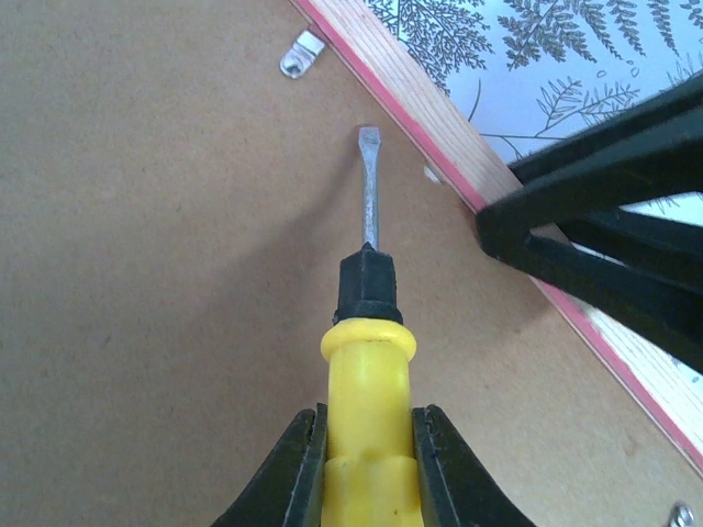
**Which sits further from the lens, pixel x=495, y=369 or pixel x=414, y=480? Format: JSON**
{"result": "pixel x=495, y=369"}

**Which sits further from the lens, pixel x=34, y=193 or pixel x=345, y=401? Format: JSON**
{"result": "pixel x=34, y=193"}

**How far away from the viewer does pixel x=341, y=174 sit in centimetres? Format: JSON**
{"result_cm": 14}

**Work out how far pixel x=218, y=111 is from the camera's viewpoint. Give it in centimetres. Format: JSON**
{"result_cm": 13}

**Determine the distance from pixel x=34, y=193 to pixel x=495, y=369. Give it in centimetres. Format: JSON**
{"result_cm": 13}

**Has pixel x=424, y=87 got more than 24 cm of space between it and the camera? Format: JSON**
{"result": false}

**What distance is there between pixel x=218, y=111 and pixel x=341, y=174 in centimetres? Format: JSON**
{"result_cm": 4}

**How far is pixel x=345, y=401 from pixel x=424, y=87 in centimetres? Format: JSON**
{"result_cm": 10}

